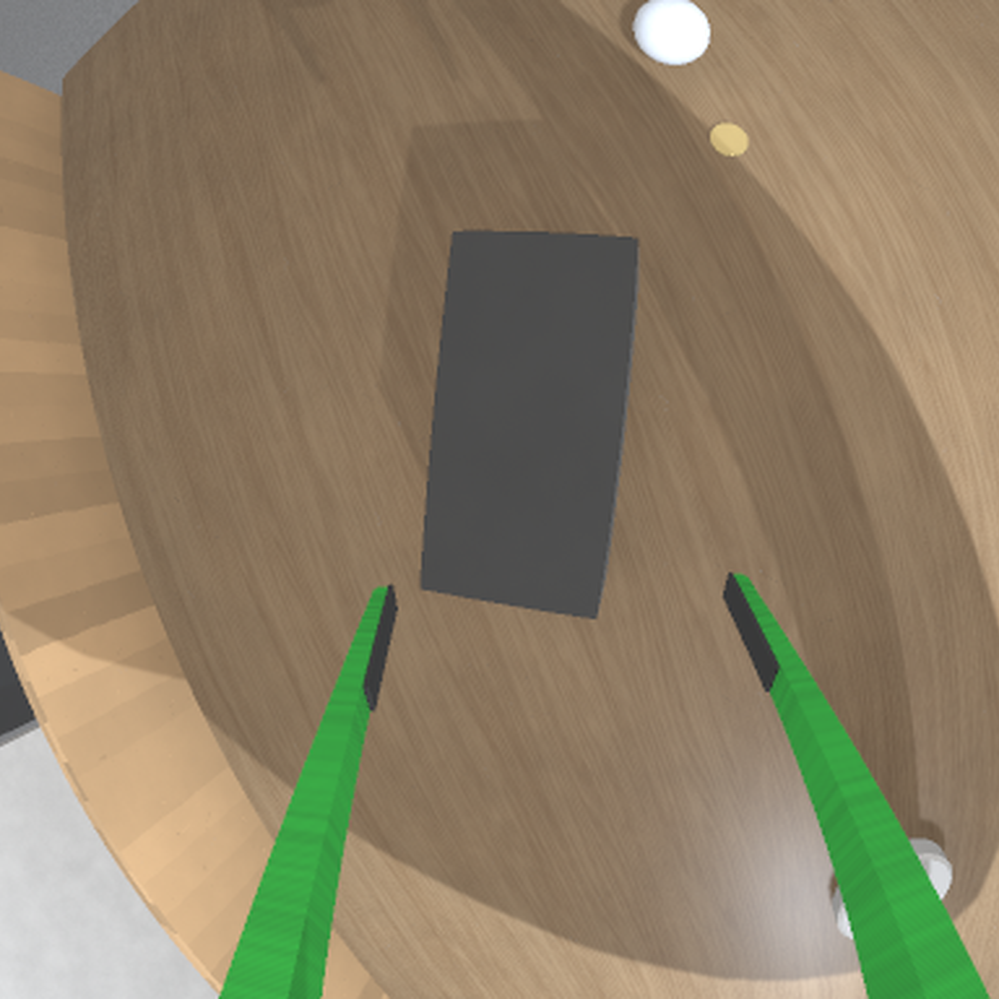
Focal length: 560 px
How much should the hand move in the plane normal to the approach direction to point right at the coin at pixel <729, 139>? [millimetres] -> right by 108 millimeters, then up by 119 millimeters
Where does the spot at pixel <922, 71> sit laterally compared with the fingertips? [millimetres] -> right by 241 millimeters
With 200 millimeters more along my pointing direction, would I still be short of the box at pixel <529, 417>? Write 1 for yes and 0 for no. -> 0
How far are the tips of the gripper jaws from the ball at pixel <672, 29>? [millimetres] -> about 282 millimeters
